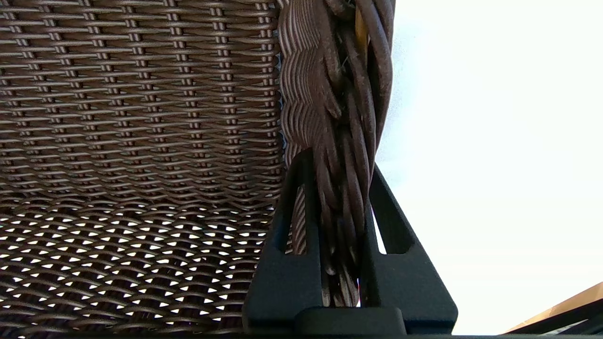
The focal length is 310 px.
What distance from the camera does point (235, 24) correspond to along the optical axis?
0.507 ft

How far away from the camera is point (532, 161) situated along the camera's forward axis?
0.679 ft

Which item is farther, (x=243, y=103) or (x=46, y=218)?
(x=46, y=218)

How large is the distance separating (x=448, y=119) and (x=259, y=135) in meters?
0.122

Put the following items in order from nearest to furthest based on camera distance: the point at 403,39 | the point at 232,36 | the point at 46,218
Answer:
the point at 232,36 < the point at 403,39 < the point at 46,218

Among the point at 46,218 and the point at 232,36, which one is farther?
the point at 46,218

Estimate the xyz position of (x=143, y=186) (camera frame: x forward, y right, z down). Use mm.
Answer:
(195, -102, 9)

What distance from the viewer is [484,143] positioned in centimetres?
20.3

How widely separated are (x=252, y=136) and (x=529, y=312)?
0.279 meters

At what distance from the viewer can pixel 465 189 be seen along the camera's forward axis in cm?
21.7

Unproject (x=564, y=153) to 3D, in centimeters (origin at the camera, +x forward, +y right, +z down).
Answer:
(20.4, 17.7, -1.2)

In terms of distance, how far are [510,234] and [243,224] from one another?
201 millimetres

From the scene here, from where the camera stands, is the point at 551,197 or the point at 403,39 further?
the point at 551,197

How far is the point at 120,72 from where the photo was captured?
16.4cm

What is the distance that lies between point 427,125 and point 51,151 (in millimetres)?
237

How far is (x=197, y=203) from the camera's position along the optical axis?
20.2 centimetres

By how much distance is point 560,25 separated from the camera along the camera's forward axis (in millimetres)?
174

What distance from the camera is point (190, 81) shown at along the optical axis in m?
0.166

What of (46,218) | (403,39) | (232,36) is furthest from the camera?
(46,218)

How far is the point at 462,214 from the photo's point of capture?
0.225m

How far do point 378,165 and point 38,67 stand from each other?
20.7 cm

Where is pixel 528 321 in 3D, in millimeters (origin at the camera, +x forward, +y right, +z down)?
(265, 198, 132)

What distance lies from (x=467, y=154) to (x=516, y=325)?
0.581 feet
